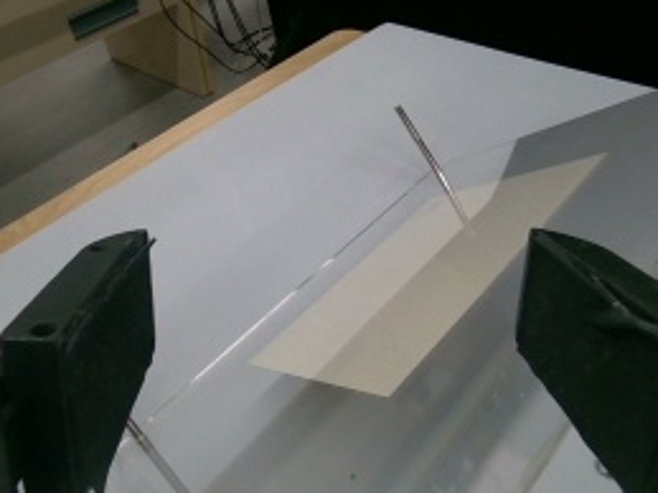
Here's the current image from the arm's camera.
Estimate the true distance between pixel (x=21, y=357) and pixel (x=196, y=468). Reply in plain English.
About 26.8 centimeters.
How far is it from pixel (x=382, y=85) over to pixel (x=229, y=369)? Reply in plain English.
I get 36.7 centimeters.
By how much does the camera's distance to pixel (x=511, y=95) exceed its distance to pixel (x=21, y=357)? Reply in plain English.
The gap is 49.7 centimeters.
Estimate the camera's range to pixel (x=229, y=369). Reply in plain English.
Pixel (x=229, y=369) sits about 34.8 centimeters away.
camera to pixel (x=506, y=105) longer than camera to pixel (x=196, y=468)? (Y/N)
Y
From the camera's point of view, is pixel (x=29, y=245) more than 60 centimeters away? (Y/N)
N
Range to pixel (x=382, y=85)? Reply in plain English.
That's 58.9 centimeters.
